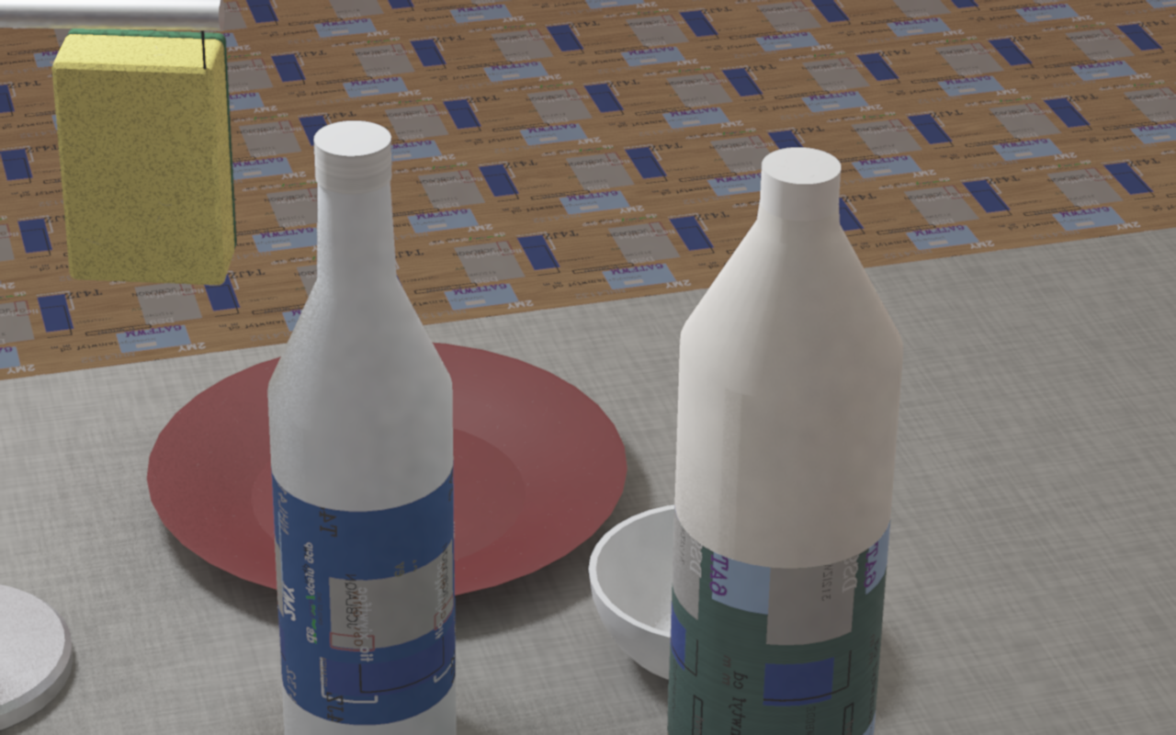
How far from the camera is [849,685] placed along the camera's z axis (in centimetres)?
124.2

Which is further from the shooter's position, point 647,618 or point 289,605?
point 647,618

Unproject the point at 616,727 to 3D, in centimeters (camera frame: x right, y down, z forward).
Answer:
(1.3, 16.1, 136.2)

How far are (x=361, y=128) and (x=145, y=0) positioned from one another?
0.101 meters

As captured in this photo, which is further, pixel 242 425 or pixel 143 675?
pixel 242 425

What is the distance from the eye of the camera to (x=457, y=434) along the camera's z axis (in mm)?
1563

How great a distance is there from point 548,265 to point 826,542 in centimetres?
225.1

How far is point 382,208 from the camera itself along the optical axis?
120.0 cm

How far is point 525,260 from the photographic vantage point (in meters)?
3.445

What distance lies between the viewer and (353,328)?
121.4 cm

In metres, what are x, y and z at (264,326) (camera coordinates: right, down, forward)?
(-0.353, -0.045, 3.311)

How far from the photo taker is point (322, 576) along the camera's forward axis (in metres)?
1.260

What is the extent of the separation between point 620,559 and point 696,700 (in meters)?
0.175

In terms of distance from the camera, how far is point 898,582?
1.461m

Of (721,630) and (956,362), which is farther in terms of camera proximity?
(956,362)

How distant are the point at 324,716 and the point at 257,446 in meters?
0.274

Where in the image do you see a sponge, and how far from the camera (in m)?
(145, 155), 1.244 m

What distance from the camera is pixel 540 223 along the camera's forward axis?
3.521 m
